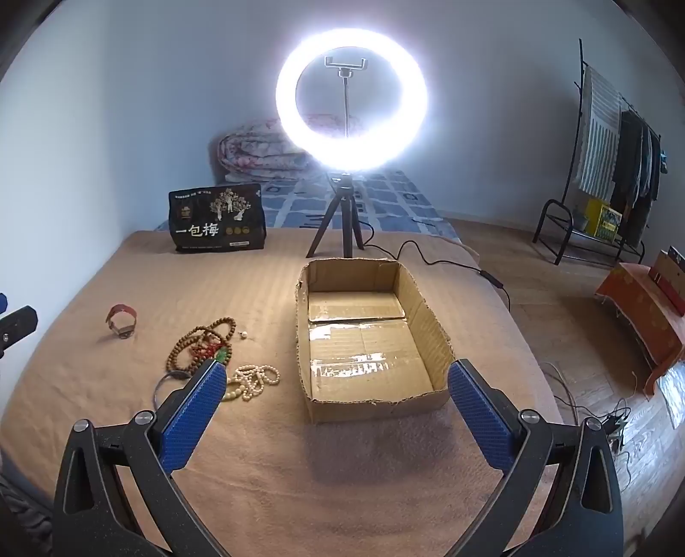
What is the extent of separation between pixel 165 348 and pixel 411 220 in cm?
77.0

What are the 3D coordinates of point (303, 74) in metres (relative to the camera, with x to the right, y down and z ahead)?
(-0.058, -0.368, 0.351)

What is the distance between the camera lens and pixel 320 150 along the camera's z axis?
16.96 inches

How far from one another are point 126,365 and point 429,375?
452 millimetres

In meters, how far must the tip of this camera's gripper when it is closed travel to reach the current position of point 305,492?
0.19

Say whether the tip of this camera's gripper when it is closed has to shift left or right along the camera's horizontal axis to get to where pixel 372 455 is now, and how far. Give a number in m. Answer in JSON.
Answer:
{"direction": "right", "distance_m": 0.038}

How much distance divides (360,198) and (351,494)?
0.96 meters

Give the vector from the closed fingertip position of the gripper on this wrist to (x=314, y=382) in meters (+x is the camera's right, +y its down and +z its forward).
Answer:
(-0.029, 0.085, 0.185)

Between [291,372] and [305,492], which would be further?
[291,372]

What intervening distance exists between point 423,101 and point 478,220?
1721mm

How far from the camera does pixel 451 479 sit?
0.687ft

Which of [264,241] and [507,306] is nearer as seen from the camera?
[264,241]

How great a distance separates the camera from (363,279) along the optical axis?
463mm

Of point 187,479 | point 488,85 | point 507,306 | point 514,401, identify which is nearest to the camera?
point 187,479

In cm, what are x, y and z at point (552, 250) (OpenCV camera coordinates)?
(151.9, -24.6, 138.9)

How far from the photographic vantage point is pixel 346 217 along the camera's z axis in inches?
19.44

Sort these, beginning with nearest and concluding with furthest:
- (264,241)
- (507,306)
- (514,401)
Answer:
(514,401)
(264,241)
(507,306)

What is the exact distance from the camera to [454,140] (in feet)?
4.76

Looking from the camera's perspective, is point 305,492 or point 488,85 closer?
point 305,492

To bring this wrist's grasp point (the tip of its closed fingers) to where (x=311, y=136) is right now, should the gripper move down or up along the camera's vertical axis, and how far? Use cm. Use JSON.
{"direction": "up", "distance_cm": 30.2}

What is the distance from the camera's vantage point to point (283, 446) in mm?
247

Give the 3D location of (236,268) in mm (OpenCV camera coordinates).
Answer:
(-211, -36, 531)

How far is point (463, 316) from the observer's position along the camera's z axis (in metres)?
0.43

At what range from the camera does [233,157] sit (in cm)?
108.3

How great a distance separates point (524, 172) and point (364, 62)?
1.89m

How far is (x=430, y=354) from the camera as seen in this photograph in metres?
0.33

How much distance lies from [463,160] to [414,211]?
1.05 meters
